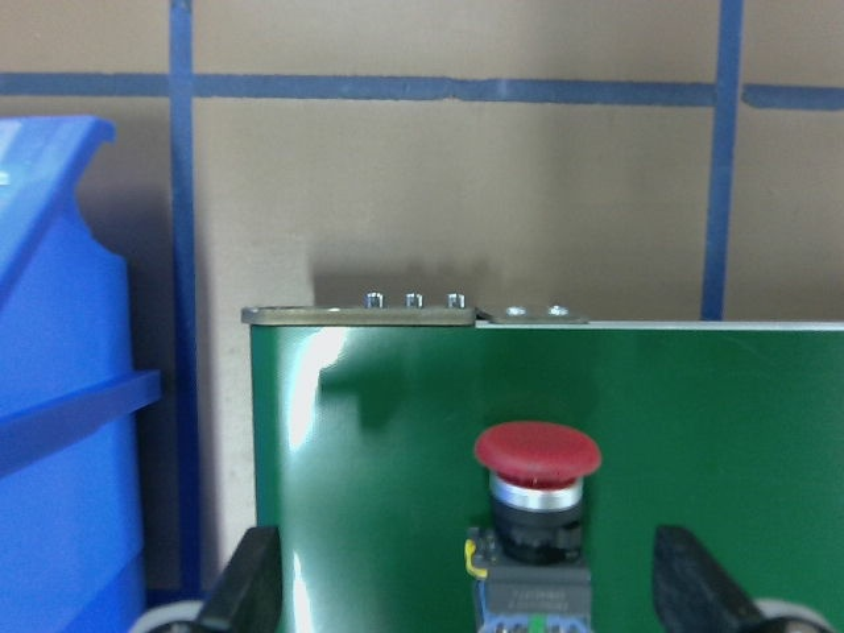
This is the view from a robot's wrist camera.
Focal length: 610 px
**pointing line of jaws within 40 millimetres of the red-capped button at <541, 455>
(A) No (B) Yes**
(B) Yes

